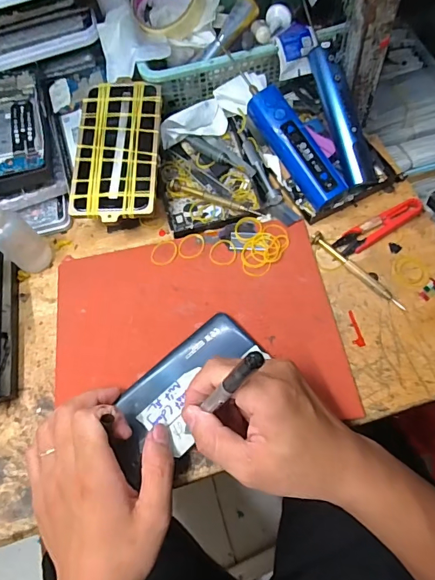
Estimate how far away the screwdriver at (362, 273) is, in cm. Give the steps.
Edge pixels: (313, 235), (404, 311)
Actual size parallel to the image plane ≈ 11.2 cm
Apparent size = √((404 - 313)² + (311 - 235)²) = 119 px
Focal length ≈ 430 px
Depth = focal length · actual size / apparent size = 430 · 11.2 / 119 = 40.5 cm
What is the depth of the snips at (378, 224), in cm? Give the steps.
Edge pixels: (337, 250), (422, 202)
Actual size parallel to the image plane ≈ 9.7 cm
Apparent size = √((422 - 337)² + (250 - 202)²) = 98 px
Depth = focal length · actual size / apparent size = 430 · 9.7 / 98 = 42.6 cm
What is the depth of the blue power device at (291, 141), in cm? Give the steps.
Edge pixels: (250, 85), (333, 200)
Actual size parallel to the image plane ≈ 14.4 cm
Apparent size = √((333 - 250)² + (200 - 85)²) = 142 px
Depth = focal length · actual size / apparent size = 430 · 14.4 / 142 = 43.6 cm
